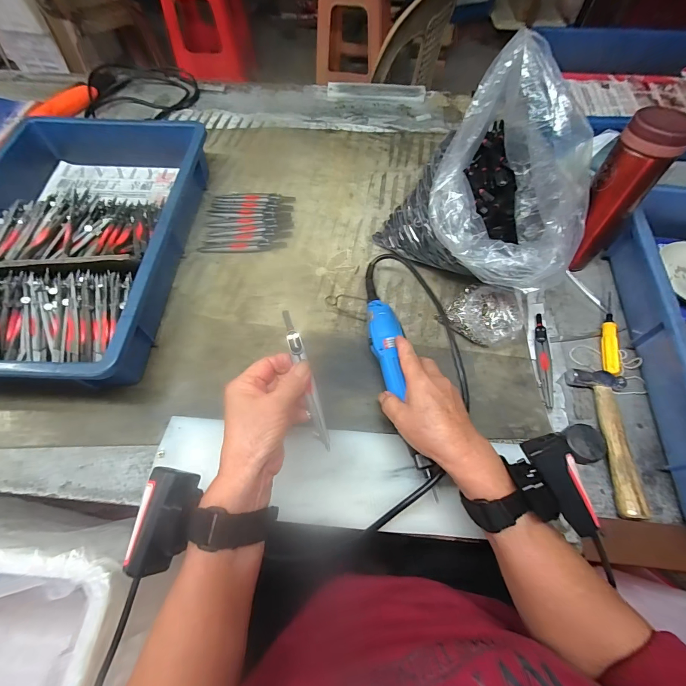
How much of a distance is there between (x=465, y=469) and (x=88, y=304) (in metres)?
0.426

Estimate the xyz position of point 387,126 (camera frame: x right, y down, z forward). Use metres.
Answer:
(0.085, -0.417, 0.653)

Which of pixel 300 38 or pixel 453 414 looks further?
pixel 300 38

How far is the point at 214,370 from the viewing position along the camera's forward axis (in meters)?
0.421

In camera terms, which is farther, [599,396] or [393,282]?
[393,282]

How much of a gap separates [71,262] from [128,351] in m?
0.139

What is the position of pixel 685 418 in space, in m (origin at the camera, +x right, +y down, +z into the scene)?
(0.345, 0.076, 0.340)

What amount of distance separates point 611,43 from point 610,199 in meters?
0.528

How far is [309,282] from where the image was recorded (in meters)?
0.483

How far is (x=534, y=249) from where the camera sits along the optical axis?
0.374 metres

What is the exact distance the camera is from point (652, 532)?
1.102ft

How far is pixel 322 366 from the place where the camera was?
41.1 centimetres

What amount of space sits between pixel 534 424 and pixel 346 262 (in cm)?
32.2

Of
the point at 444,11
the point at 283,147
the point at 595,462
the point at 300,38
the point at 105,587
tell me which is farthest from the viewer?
the point at 300,38

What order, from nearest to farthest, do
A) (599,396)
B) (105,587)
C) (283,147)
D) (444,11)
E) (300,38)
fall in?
(105,587), (599,396), (283,147), (444,11), (300,38)

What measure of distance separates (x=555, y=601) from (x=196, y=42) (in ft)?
8.662

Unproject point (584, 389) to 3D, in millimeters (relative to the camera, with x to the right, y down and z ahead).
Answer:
(291, 56, 408)

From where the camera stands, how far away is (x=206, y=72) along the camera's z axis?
1710 mm

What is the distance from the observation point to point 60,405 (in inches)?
15.43

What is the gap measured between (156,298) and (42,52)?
231.3 cm

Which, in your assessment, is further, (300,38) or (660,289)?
(300,38)

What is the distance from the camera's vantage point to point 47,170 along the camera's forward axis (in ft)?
1.834

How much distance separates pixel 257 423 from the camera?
259mm
